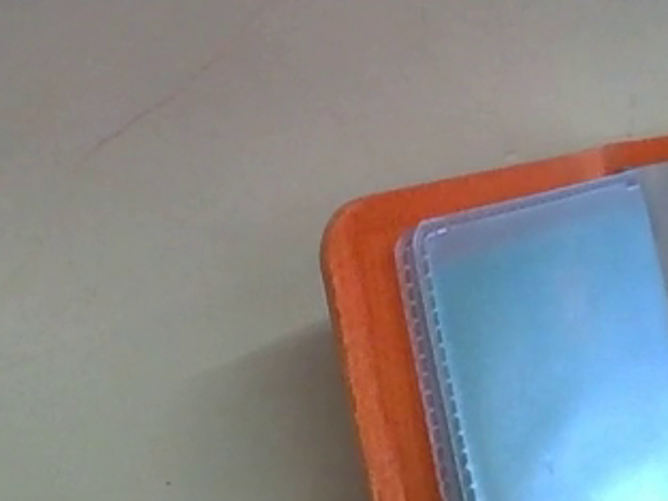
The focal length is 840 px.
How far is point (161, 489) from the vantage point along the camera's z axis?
0.133 m

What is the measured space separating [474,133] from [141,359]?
0.067 meters

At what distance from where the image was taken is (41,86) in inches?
4.97

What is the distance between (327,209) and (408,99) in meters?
0.024

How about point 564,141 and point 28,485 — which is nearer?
point 28,485

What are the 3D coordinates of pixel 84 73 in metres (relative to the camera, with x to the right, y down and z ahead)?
(-0.039, -0.028, 0.128)

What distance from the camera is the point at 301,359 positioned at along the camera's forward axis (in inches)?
5.45

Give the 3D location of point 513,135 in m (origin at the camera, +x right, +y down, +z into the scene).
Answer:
(0.031, -0.020, 0.147)

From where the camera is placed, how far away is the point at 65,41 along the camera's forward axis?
12.7 cm

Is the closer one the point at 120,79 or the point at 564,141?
the point at 120,79

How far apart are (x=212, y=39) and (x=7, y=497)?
78 mm

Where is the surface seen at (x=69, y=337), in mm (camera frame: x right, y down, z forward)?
(-41, 13, 129)

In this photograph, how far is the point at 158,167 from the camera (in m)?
0.131

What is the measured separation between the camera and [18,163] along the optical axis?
0.412 feet

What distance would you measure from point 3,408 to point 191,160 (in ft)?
0.156

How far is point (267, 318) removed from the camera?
0.137 m

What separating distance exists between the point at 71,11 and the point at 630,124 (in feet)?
0.325

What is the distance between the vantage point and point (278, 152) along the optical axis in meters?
0.136

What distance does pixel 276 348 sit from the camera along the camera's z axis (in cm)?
13.7

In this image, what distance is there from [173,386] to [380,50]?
0.213ft
